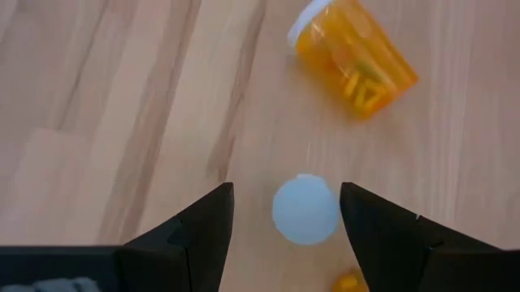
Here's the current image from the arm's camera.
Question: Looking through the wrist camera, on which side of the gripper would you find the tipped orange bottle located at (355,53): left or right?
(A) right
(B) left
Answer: (A)

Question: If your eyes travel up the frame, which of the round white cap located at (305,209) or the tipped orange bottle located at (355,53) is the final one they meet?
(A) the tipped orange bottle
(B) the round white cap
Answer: (A)

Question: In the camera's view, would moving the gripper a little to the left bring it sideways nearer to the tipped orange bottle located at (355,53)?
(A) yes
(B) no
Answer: (B)

